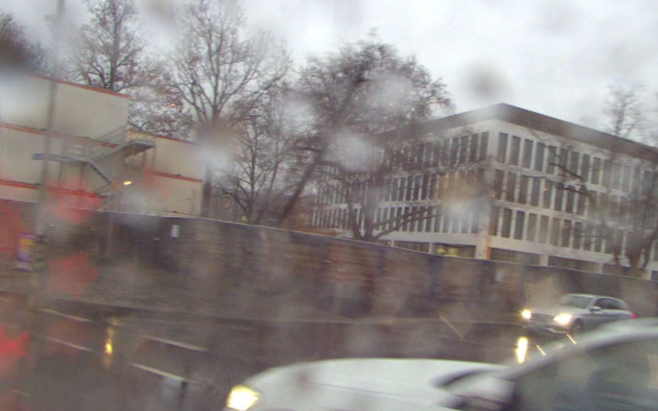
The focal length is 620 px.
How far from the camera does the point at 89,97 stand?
35.4m

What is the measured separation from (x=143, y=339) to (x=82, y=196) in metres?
27.7

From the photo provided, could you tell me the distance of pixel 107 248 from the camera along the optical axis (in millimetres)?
27972

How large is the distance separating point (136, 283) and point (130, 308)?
5633 millimetres

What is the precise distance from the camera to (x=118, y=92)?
3611 cm

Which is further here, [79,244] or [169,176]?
[169,176]

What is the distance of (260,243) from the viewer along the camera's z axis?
2070 centimetres

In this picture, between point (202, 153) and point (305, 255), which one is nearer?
point (305, 255)

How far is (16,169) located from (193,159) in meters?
17.9

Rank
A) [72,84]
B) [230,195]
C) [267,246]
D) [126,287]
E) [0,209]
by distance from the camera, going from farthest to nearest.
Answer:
[230,195]
[72,84]
[0,209]
[267,246]
[126,287]

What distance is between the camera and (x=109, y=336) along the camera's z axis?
9.32 meters

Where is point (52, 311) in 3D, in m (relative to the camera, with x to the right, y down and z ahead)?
(-11.95, 4.49, 27.36)

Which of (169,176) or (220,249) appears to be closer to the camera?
(220,249)

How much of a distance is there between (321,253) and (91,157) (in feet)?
63.4

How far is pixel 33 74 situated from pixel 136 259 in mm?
14518

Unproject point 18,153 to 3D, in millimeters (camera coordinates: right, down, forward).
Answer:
(-16081, -2496, 33664)

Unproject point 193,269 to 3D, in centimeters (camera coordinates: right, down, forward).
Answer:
(-486, 223, 2243)

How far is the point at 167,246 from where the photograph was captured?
76.9 ft

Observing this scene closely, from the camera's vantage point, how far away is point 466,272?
80.6 ft

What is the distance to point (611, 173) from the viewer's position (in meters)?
34.3

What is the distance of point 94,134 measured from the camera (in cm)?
3543

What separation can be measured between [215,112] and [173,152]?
668 centimetres

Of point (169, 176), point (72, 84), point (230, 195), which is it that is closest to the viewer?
point (72, 84)
